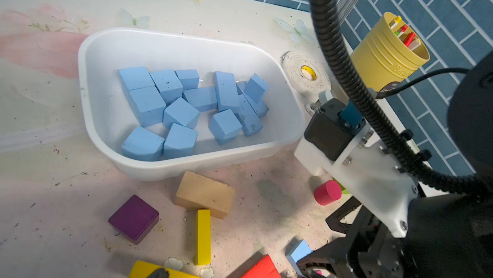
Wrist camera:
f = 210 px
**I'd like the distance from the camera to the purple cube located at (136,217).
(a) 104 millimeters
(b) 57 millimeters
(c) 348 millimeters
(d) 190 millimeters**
(d) 190 millimeters

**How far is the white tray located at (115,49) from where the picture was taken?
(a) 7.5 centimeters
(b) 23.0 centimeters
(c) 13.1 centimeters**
(b) 23.0 centimeters

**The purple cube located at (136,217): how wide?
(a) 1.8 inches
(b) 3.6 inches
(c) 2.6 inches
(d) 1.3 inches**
(d) 1.3 inches

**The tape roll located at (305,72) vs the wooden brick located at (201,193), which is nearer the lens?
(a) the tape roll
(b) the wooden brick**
(b) the wooden brick

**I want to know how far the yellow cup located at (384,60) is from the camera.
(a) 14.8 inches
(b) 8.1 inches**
(a) 14.8 inches

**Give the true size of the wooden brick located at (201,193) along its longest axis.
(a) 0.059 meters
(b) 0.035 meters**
(a) 0.059 meters

